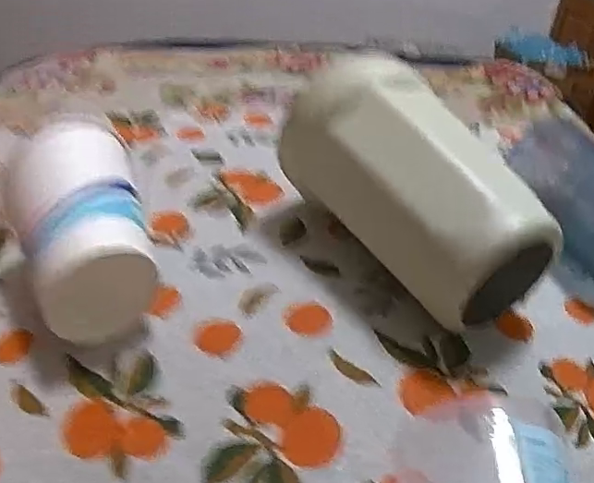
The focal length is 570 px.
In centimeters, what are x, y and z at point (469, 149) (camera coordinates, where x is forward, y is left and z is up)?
(24.6, -7.5, 4.3)

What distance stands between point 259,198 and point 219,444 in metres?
0.17

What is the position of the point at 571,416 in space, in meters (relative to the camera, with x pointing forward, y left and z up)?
(0.217, -0.119, -0.074)

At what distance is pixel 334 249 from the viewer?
30.0cm

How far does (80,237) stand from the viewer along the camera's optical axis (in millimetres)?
211

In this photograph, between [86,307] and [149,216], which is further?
[149,216]

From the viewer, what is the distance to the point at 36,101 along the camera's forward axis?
107.6cm

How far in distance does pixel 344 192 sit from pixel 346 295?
1.94 inches

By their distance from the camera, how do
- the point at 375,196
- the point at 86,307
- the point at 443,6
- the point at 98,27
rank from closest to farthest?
1. the point at 86,307
2. the point at 375,196
3. the point at 98,27
4. the point at 443,6

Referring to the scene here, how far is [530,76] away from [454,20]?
915mm

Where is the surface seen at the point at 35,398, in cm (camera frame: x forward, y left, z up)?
(21.0, 11.0, -5.5)

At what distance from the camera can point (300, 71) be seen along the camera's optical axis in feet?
4.25

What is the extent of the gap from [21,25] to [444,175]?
7.219 feet

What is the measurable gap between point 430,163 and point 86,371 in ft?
0.55

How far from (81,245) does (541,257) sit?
19.1 centimetres

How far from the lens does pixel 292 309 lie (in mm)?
260

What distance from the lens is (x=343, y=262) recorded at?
291 millimetres

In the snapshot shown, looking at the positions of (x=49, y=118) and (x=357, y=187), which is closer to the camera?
(x=357, y=187)

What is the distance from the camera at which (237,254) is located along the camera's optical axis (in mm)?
291

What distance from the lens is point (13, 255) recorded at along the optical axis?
11.11 inches

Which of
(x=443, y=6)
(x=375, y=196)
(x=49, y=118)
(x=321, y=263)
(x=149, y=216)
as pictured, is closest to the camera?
(x=375, y=196)

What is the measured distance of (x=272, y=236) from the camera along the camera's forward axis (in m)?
0.30
